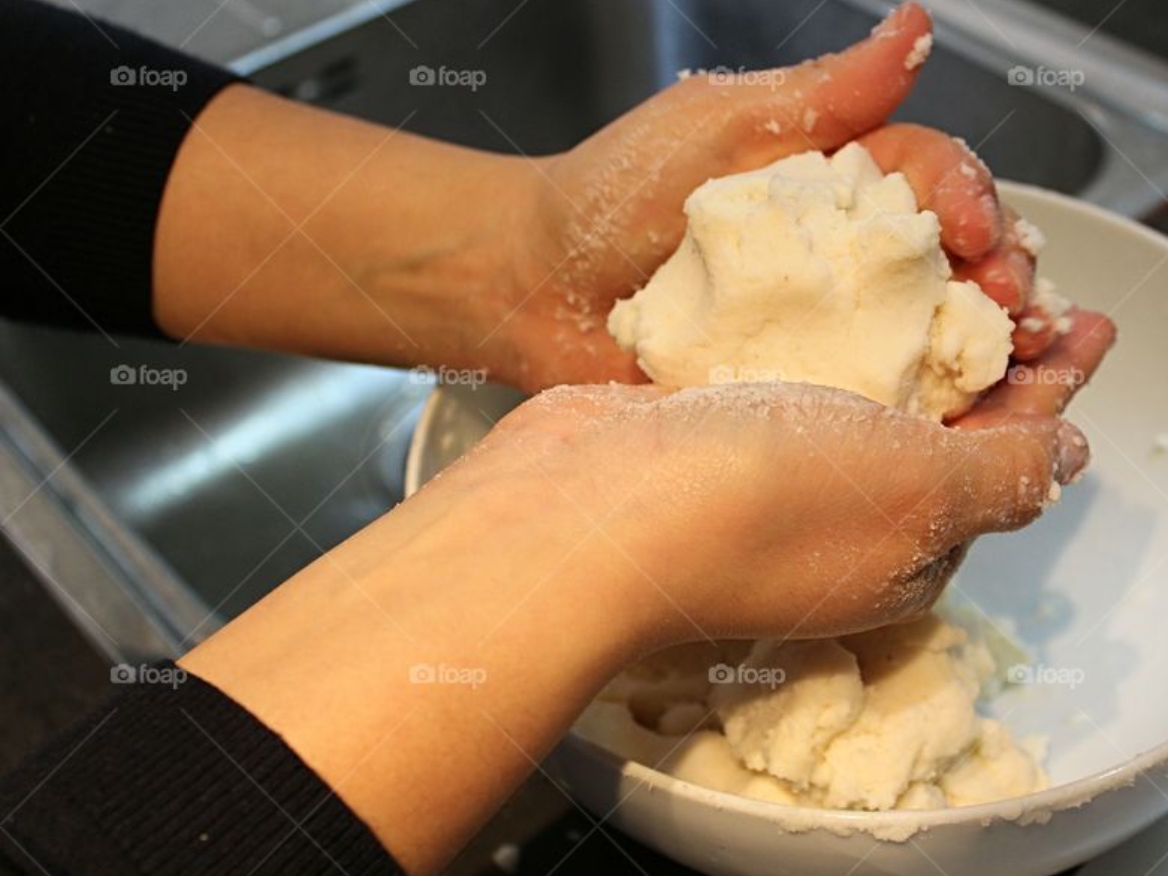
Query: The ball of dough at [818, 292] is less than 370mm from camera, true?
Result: no
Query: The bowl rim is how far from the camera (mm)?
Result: 456mm
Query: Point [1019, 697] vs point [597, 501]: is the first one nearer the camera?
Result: no
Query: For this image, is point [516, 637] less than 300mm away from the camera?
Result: no
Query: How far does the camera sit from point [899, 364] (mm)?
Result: 508mm
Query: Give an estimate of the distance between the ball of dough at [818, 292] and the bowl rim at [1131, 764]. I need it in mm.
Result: 149mm
